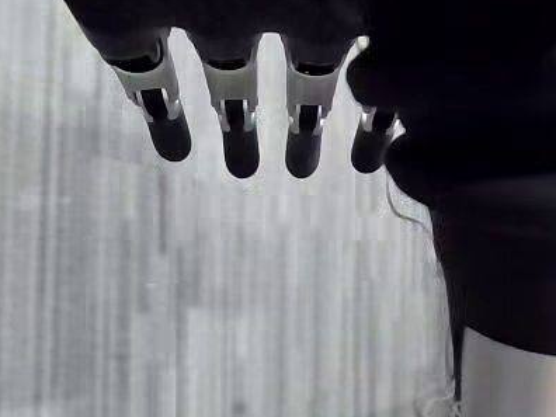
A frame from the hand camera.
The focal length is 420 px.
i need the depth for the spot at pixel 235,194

About 83.7 centimeters.

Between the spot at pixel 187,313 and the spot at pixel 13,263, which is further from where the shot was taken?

The spot at pixel 187,313.

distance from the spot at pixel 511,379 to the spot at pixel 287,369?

About 87.1 centimeters.

